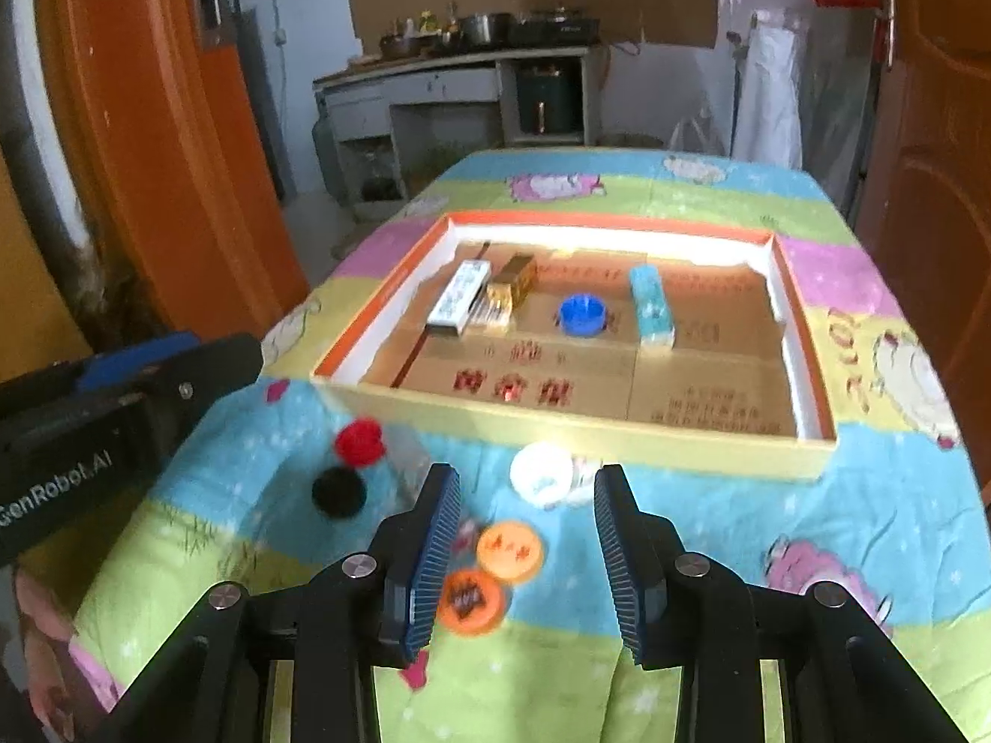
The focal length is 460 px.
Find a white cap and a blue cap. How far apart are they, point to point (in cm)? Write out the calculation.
White cap: at (541, 474), depth ≈ 22.8 cm
Blue cap: at (582, 316), depth ≈ 30.7 cm
Offset in the image plane ≈ 9.1 cm
Depth offset = 30.7 - 22.8 = 7.9 cm
Straight-line distance = sqrt(offset in the image plane^2 + depth offset^2) = sqrt(9.1^2 + 7.9^2) = 12.1 cm
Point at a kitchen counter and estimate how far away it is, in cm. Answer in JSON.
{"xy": [457, 69], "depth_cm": 150.5}
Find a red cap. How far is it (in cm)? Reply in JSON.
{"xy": [359, 441], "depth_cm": 24.9}
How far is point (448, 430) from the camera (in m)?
0.25
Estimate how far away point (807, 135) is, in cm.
130.5
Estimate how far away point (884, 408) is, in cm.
23.8
